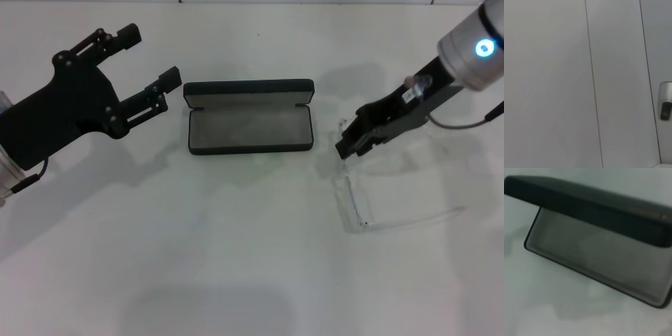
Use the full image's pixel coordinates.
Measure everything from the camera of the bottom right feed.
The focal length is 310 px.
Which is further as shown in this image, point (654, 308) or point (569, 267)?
point (569, 267)

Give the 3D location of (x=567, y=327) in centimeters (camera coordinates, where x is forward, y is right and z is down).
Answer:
(30.2, -2.0, 7.2)

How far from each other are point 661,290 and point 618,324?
49 millimetres

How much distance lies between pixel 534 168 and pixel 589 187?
0.085 m

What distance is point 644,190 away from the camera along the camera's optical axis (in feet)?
0.973

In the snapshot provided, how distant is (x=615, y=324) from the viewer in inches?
11.14

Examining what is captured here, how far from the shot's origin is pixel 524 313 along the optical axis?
0.328 metres

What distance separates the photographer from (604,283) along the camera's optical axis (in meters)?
0.294

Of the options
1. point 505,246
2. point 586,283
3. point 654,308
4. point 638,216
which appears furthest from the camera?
point 505,246

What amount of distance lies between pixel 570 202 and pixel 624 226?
0.161ft

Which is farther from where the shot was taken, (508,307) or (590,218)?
(508,307)

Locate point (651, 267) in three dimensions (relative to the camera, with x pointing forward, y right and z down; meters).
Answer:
(0.278, 0.056, 0.014)

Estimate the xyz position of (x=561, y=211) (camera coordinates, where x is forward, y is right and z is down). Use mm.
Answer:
(245, -21, -32)

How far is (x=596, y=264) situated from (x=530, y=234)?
80 mm

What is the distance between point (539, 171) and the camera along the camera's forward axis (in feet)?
1.186

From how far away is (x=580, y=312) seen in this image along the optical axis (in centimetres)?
30.0

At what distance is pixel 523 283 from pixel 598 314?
9.5 centimetres

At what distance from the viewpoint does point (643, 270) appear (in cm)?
28.1

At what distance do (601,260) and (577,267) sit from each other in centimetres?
2.7

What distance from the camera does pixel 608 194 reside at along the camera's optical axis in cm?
30.3

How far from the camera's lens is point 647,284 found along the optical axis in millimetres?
276

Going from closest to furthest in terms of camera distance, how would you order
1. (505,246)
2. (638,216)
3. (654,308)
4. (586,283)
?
(638,216) < (654,308) < (586,283) < (505,246)

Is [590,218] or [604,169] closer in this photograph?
[590,218]
